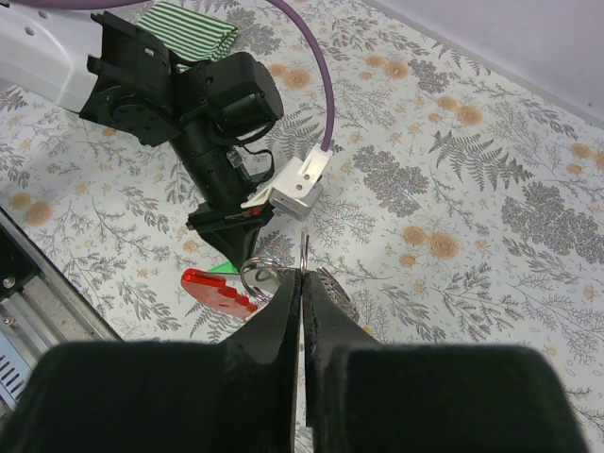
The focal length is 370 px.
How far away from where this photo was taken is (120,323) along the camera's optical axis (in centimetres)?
46.9

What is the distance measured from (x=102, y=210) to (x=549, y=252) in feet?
2.078

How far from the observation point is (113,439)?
0.029m

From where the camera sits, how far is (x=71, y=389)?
32 millimetres

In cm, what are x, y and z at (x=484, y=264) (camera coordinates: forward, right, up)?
(49.5, 24.1, -4.6)

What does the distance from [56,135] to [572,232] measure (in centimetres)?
79.5

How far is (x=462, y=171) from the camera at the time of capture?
554 millimetres

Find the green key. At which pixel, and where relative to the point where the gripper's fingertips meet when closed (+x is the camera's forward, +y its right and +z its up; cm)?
[225, 268], offset (34.5, -10.7, -3.2)

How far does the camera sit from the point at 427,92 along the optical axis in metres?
0.617

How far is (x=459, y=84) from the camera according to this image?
62.3cm

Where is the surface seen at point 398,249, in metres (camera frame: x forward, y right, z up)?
(0.504, 0.127, -0.026)

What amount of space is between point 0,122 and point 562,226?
886 millimetres

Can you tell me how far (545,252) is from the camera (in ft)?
1.643

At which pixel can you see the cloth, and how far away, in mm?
(183, 25), 665 mm

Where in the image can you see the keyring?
(244,279)

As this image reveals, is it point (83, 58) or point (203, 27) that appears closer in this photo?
point (83, 58)

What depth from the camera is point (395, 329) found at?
462mm

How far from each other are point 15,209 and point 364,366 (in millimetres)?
664

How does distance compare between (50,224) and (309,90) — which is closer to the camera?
(50,224)

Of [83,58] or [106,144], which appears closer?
[83,58]
